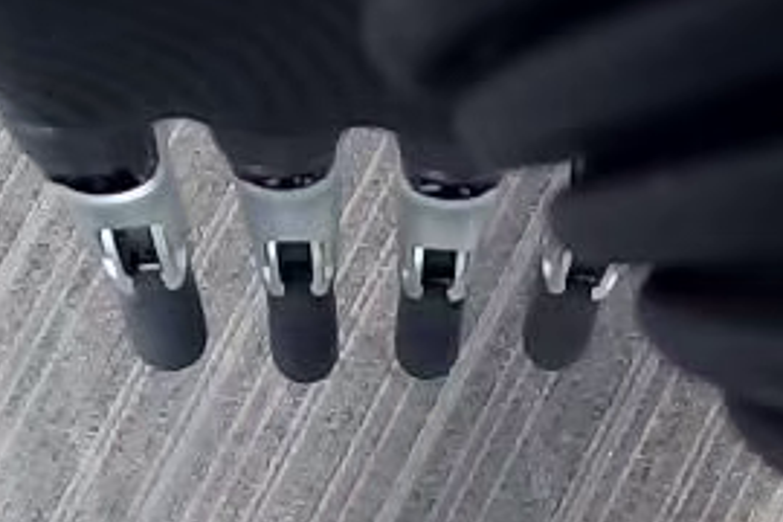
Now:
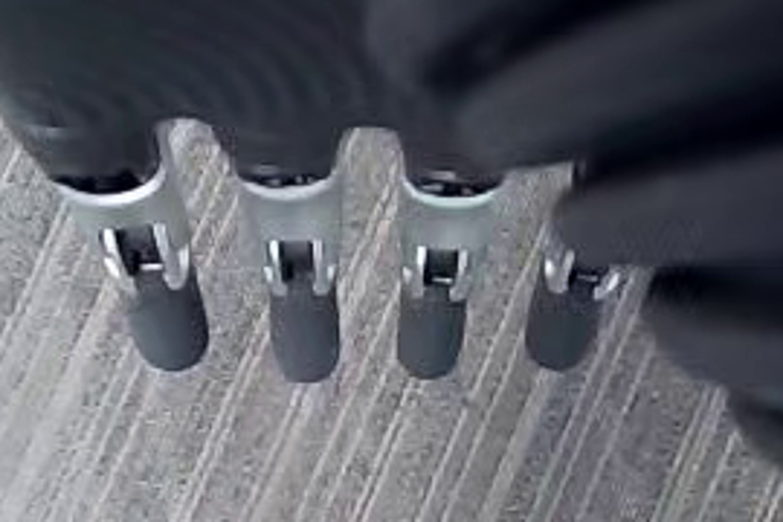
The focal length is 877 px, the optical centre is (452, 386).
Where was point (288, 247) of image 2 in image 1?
on the gripper
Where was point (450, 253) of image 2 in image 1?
on the gripper
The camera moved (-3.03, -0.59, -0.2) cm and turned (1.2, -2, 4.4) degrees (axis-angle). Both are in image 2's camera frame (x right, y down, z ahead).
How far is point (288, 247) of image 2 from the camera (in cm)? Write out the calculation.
In image 1: it moves with the camera, so can't triangulate
Estimated depth ≈ 17.6 cm
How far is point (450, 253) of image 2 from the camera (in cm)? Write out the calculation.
In image 1: it moves with the camera, so can't triangulate
Estimated depth ≈ 21.0 cm
